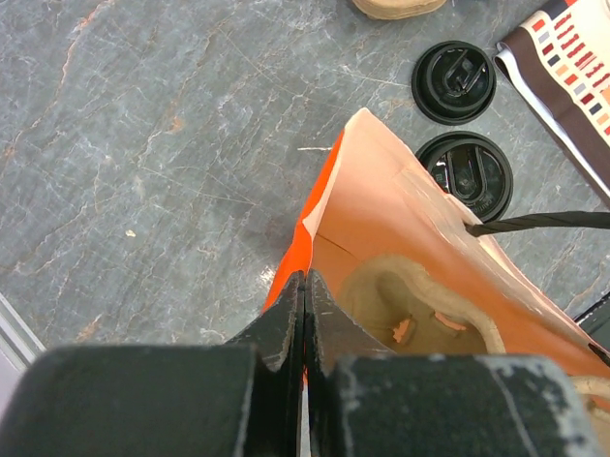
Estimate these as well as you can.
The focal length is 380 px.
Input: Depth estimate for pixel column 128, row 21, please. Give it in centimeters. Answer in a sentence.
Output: From where the picture was taken, pixel column 128, row 21 is about 40.9 cm away.
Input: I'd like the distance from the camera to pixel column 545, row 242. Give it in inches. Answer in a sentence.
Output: In this image, the depth of pixel column 545, row 242 is roughly 16.0 in.
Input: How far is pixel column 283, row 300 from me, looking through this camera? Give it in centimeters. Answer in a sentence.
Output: Relative to the camera, pixel column 283, row 300 sits at a depth of 10.9 cm.
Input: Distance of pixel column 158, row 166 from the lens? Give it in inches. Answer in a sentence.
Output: The distance from the camera to pixel column 158, row 166 is 16.1 in.
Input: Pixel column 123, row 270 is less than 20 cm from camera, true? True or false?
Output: false
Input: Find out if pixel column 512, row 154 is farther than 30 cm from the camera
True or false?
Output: true
